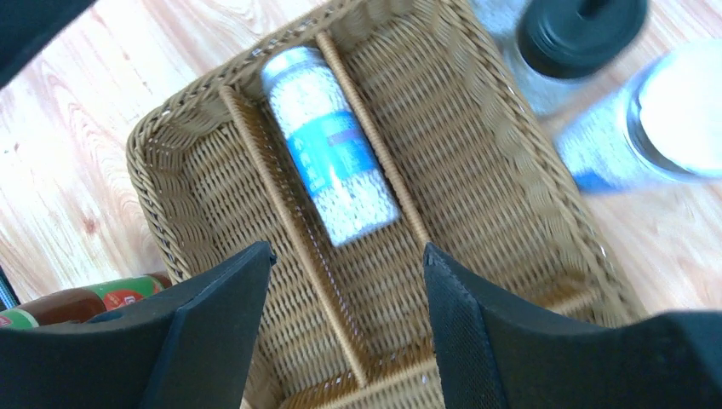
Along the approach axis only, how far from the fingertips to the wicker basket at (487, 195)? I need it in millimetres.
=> approx. 120 millimetres
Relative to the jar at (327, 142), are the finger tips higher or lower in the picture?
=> lower
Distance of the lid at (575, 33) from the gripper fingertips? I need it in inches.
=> approx. 7.0 inches
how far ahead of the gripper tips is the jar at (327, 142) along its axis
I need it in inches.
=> approx. 4.9 inches
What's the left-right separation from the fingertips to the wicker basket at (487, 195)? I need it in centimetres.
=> right: 11.3 centimetres
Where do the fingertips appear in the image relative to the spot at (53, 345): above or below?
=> above
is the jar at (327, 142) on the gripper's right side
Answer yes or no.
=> no
